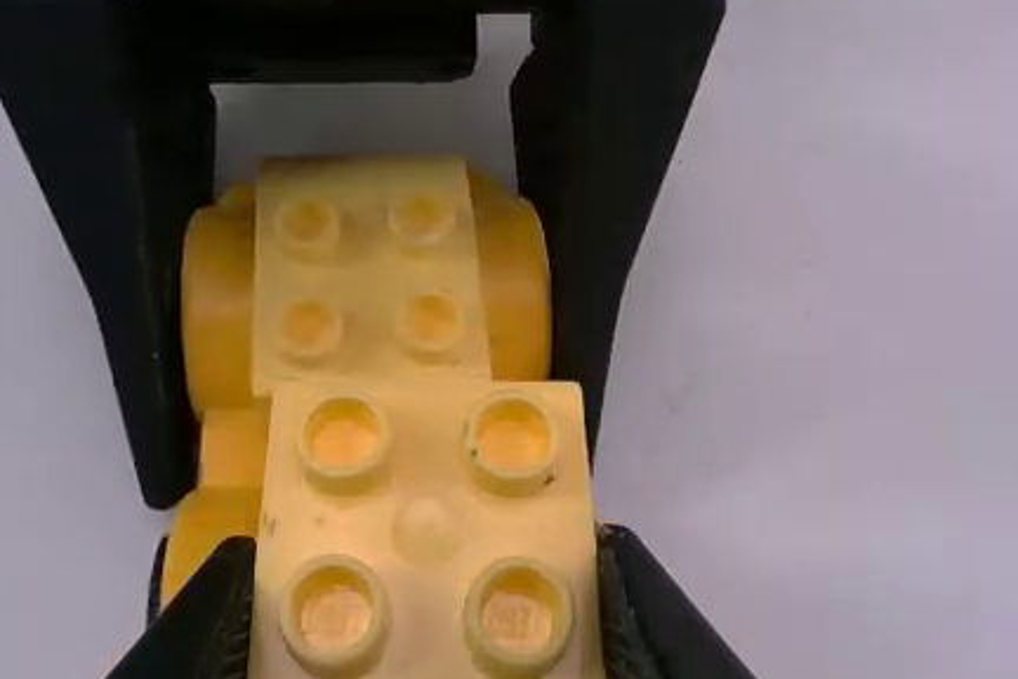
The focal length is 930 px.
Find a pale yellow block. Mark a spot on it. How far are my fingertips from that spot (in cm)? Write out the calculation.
Where the fingertips would meet: at (424, 585), depth ≈ 9.5 cm
Pale yellow block: at (427, 654), depth ≈ 8.2 cm
Ahead = object depth - fingertip depth = 8.2 - 9.5 = -1.3 cm
Right of the fingertips ≈ 0.0 cm
Down from the fingertips ≈ 0.1 cm
Straight-line distance = sqrt(ahead^2 + right^2 + down^2) = sqrt((-1.3)^2 + 0.0^2 + 0.1^2) = 1.3 cm
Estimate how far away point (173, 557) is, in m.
0.101
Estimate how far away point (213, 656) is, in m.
0.074
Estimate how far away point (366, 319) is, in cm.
11.0
